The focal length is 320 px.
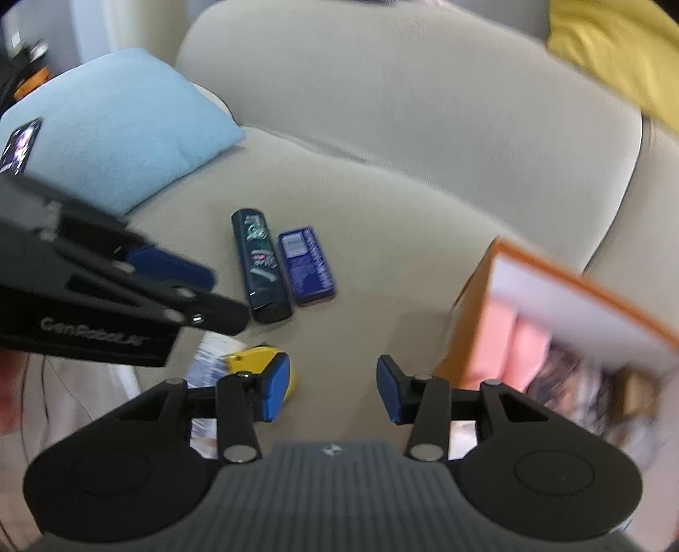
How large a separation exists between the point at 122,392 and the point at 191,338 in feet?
0.339

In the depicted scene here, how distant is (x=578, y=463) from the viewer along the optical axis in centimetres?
4.4

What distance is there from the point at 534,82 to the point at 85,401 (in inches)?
29.44

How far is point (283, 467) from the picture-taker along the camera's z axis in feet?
0.171

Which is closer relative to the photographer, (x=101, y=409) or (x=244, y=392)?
(x=244, y=392)

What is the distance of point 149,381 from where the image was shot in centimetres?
27.3

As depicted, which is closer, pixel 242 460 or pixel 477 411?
pixel 242 460

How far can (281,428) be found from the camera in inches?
10.31

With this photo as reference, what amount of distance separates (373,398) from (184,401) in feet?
0.751

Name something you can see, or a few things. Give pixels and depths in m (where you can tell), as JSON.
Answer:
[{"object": "yellow cushion", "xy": [611, 46]}, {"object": "blue pack", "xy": [306, 265]}, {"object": "phone", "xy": [18, 144]}, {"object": "dark green tube", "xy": [260, 265]}, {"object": "light blue cushion", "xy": [110, 131], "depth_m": 0.343}, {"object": "white-blue packet", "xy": [208, 359]}]

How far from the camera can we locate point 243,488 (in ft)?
0.148

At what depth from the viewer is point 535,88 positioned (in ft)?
1.148

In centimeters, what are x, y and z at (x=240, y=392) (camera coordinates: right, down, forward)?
(-3.0, 2.9, 8.4)

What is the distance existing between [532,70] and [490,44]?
3.37 inches

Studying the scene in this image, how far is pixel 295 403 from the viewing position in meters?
0.276

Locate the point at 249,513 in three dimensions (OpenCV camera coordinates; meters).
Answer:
(-0.015, 0.035, 0.039)

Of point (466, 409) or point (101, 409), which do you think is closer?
point (466, 409)

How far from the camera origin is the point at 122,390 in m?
0.264
